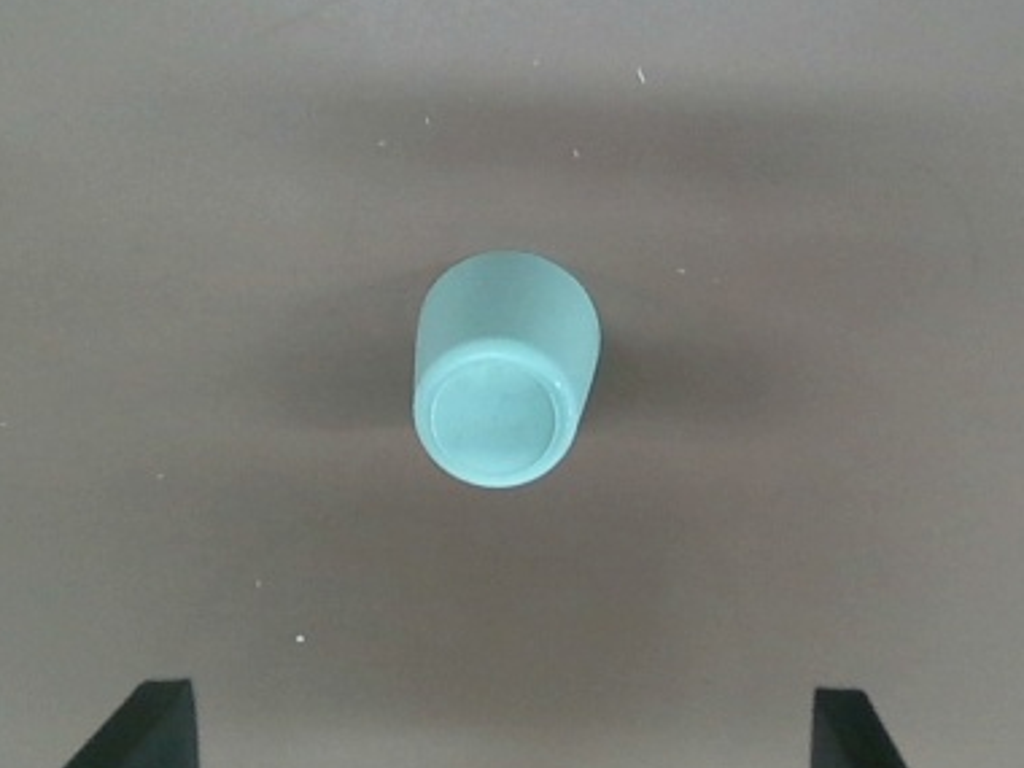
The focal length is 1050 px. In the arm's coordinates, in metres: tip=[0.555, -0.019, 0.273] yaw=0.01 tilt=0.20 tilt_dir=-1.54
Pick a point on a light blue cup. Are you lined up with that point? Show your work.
Light blue cup: at (507, 340)
Where the gripper would land: (544, 293)
Gap right in the picture ≈ -0.012 m
Gap up in the picture ≈ -0.004 m
Picture right, in the arm's axes = (cos(yaw), sin(yaw)) = (cos(0.01), sin(0.01)) = (1.000, 0.010)
Picture up, in the arm's axes = (-sin(yaw), cos(yaw)) = (-0.010, 1.000)
Move = gap right × picture right + gap up × picture up = -0.012 × (1.000, 0.010) + (-0.004) × (-0.010, 1.000) = (-0.012, -0.004) m
Goal = tip + move = (0.555, -0.019) + (-0.012, -0.004) = (0.543, -0.023) m
Distance to move = √((-0.012)² + (-0.004)²) = 0.013 m
Lined up (within 0.02 m)? 0.013 < 0.02, so yes
